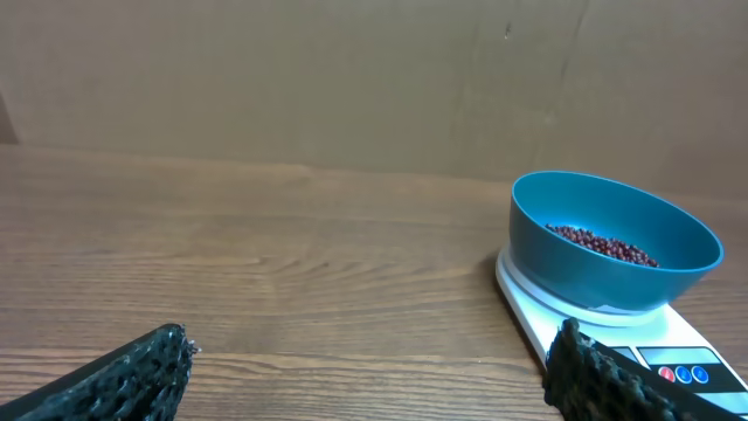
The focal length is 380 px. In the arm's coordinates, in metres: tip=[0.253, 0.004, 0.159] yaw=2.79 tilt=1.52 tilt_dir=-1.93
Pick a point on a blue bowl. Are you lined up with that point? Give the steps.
Blue bowl: pixel (559, 198)
Spot straight below the gripper: below the picture
Error right in the picture ≈ 0.211 m
Error up in the picture ≈ 0.302 m
Picture right, in the arm's axes = (cos(yaw), sin(yaw)) = (cos(2.79), sin(2.79)) = (-0.939, 0.344)
Picture up, in the arm's axes = (-sin(yaw), cos(yaw)) = (-0.344, -0.939)
Move = error right * picture right + error up * picture up = 0.211 * (-0.939, 0.344) + 0.302 * (-0.344, -0.939) = (-0.302, -0.211) m
Target = tip + move = (0.253, 0.004) + (-0.302, -0.211) = (-0.049, -0.207) m
Distance to move = sqrt((-0.302)^2 + (-0.211)^2) = 0.368 m
Lined up (within 0.02 m)? 0.368 >= 0.02, so no
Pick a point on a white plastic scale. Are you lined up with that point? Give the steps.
White plastic scale: pixel (652, 335)
Spot straight below the gripper: below the picture
Error right in the picture ≈ 0.255 m
Error up in the picture ≈ 0.164 m
Picture right, in the arm's axes = (cos(yaw), sin(yaw)) = (cos(2.79), sin(2.79)) = (-0.939, 0.344)
Picture up, in the arm's axes = (-sin(yaw), cos(yaw)) = (-0.344, -0.939)
Move = error right * picture right + error up * picture up = 0.255 * (-0.939, 0.344) + 0.164 * (-0.344, -0.939) = (-0.296, -0.066) m
Target = tip + move = (0.253, 0.004) + (-0.296, -0.066) = (-0.043, -0.062) m
Distance to move = sqrt((-0.296)^2 + (-0.066)^2) = 0.303 m
Lined up (within 0.02 m)? 0.303 >= 0.02, so no
